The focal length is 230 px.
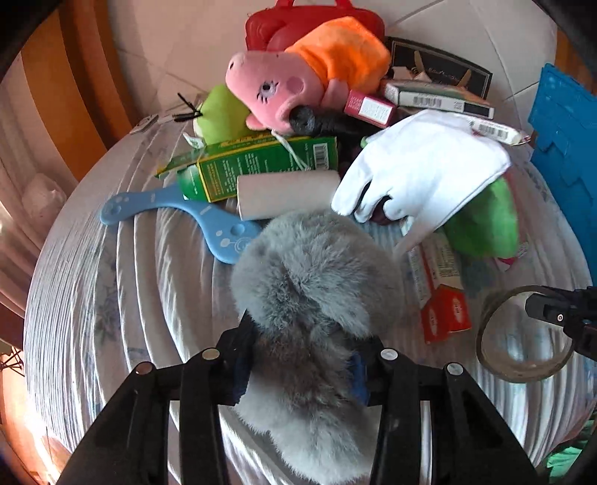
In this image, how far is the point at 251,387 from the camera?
0.287ft

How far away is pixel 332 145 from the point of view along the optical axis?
25.2cm

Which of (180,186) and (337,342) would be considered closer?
(337,342)

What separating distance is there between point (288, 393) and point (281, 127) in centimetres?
24.1

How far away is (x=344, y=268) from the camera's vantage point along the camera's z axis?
3.93 inches

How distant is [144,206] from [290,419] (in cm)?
32.5

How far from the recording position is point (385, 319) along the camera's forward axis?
0.321 ft

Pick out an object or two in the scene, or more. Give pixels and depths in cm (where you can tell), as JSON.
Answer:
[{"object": "clear tape roll", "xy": [522, 336]}, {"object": "striped cloth", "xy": [112, 280], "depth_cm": 22.6}, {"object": "fluffy grey plush", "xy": [313, 284], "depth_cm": 9.8}]

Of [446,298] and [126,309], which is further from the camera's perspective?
[126,309]

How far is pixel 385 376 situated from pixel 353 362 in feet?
0.063

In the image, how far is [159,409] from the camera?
51 millimetres

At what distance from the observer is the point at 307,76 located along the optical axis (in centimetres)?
19.3

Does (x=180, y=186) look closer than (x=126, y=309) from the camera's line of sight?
No

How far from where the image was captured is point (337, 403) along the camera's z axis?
7.9 cm

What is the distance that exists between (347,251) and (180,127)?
1.832 ft

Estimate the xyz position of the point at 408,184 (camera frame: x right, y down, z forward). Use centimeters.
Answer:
(10.0, -5.8, 18.1)

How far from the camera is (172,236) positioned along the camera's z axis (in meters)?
0.254

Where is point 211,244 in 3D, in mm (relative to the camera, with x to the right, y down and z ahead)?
(-90, -5, 232)
